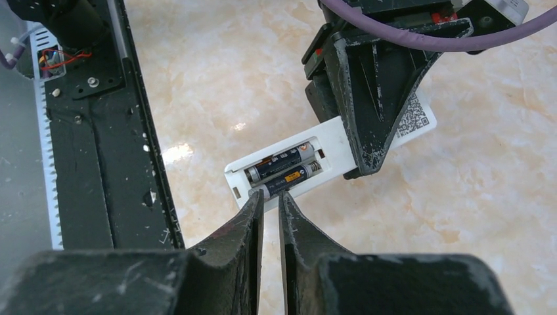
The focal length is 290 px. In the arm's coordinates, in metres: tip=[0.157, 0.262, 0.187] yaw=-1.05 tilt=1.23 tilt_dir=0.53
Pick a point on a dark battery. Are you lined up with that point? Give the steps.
Dark battery: pixel (300, 153)
Going straight down, the gripper lands at: (272, 205)
Error right in the picture: about 0.017 m
Error up in the picture: about 0.032 m
Picture right, in the arm's axes = (cos(yaw), sin(yaw)) = (cos(-1.05), sin(-1.05)) = (0.498, -0.867)
Picture up, in the arm's axes = (-sin(yaw), cos(yaw)) = (0.867, 0.498)
Move = error right * picture right + error up * picture up = 0.017 * (0.498, -0.867) + 0.032 * (0.867, 0.498) = (0.036, 0.001) m
Goal = tip + move = (0.157, 0.262) + (0.036, 0.001) = (0.193, 0.263) m
Length of the move = sqrt(0.036^2 + 0.001^2) = 0.036 m
Lined up (within 0.02 m)? 0.036 >= 0.02, so no
